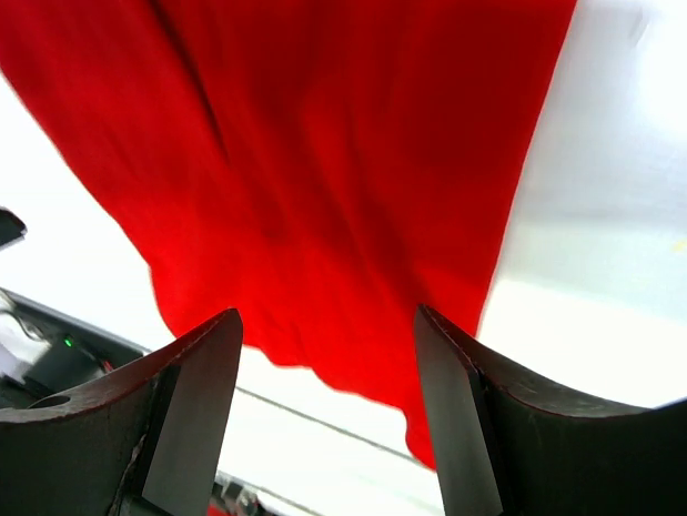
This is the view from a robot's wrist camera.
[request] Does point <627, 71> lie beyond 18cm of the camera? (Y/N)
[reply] N
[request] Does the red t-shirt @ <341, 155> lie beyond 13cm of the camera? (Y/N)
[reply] Y
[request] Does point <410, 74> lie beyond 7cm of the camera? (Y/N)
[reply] Y
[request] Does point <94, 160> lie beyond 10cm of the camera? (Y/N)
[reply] Y
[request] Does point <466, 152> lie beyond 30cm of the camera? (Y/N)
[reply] N
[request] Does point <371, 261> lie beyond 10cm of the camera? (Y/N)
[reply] Y
